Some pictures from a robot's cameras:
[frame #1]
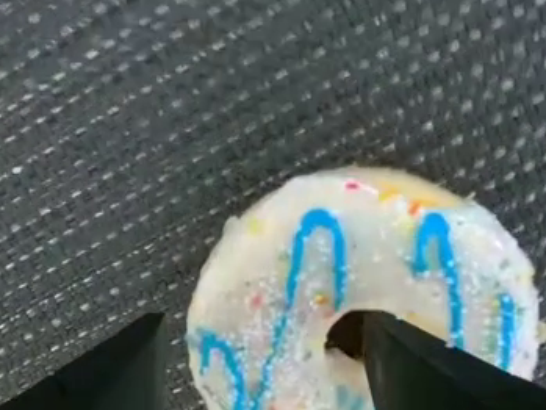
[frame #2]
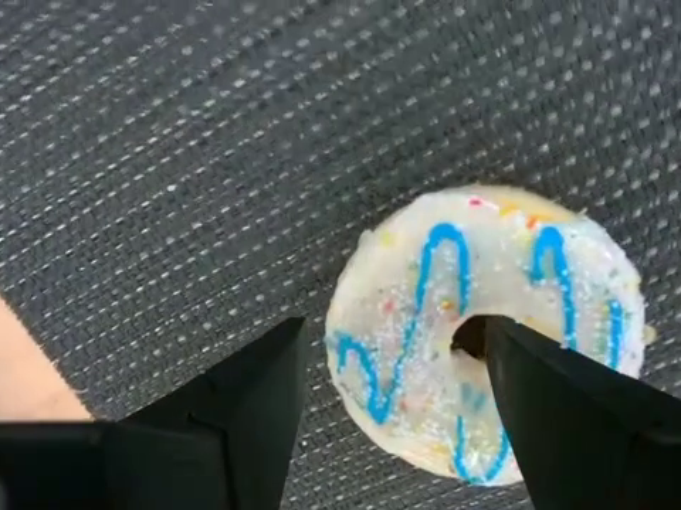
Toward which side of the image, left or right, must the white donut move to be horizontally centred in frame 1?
left
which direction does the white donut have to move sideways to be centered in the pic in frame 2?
left
